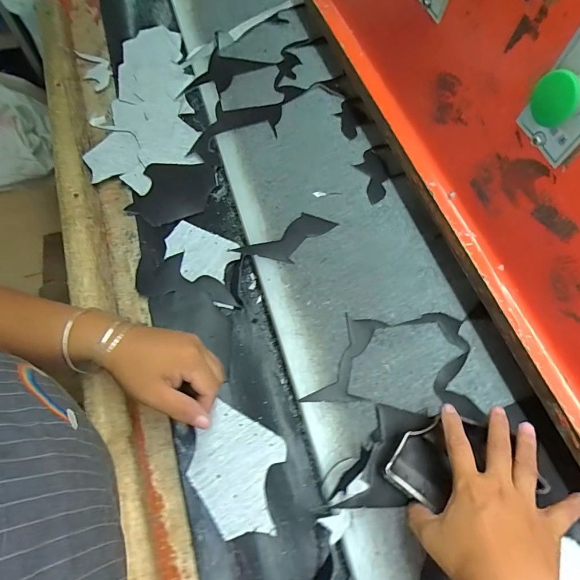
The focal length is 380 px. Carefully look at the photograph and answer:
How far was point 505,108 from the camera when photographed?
35.6 centimetres

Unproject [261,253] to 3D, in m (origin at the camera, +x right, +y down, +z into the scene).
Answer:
(-0.038, -0.049, 0.506)

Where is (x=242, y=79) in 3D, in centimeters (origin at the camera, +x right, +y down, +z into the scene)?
(-7.9, -34.7, 63.0)

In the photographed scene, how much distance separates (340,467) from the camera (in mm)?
387

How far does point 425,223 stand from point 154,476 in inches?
18.08

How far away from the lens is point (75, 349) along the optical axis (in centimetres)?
34.2

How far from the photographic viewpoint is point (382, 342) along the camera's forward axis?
1.515 ft

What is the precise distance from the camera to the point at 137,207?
1.778ft

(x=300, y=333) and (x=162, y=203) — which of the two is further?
(x=162, y=203)

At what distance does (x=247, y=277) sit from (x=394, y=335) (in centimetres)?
20.9

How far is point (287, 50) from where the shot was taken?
2.181ft

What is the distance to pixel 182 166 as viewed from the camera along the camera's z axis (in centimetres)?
58.6

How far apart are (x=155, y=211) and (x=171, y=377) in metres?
0.293

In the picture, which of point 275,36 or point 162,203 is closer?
point 162,203

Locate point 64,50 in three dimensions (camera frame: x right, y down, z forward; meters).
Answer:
(-0.353, -0.377, 0.598)

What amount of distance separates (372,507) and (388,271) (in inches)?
10.78

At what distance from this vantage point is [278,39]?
2.193 feet

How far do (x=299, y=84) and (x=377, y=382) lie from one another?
496 millimetres

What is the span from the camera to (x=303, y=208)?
0.536 meters

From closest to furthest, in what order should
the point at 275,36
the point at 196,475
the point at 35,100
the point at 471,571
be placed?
the point at 471,571, the point at 196,475, the point at 275,36, the point at 35,100

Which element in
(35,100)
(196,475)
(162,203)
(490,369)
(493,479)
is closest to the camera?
(493,479)

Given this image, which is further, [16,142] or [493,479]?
[16,142]

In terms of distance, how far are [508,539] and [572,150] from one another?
309 millimetres
